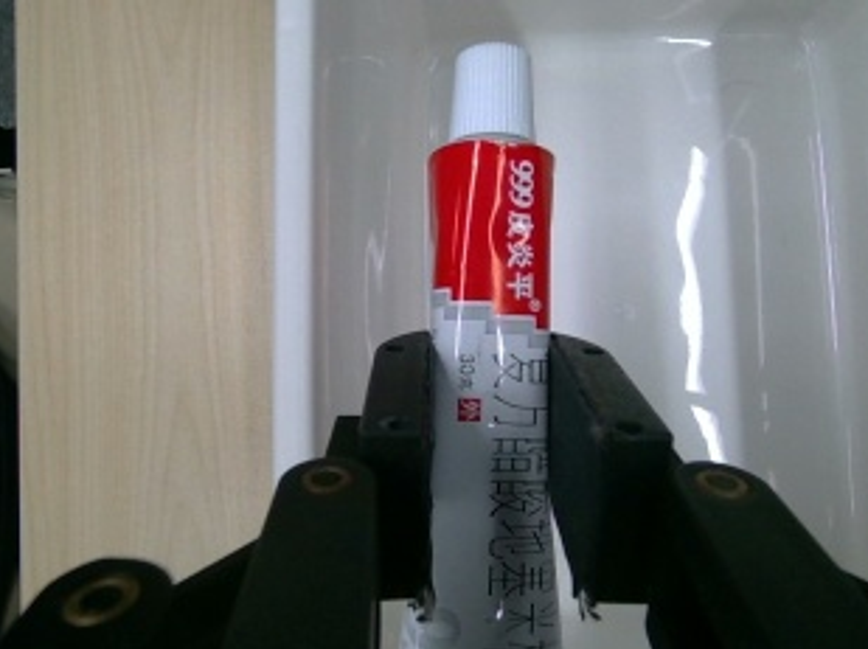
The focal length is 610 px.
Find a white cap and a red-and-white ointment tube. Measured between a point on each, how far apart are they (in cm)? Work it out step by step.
White cap: at (490, 96), depth ≈ 10.9 cm
Red-and-white ointment tube: at (487, 630), depth ≈ 9.0 cm
Offset in the image plane ≈ 8.6 cm
Depth offset = 10.9 − 9.0 = 1.9 cm
Straight-line distance = √(offset in the image plane² + depth offset²) = √(8.6² + 1.9²) = 8.8 cm
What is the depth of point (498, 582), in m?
0.09
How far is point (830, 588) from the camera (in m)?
0.05
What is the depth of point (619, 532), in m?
0.08
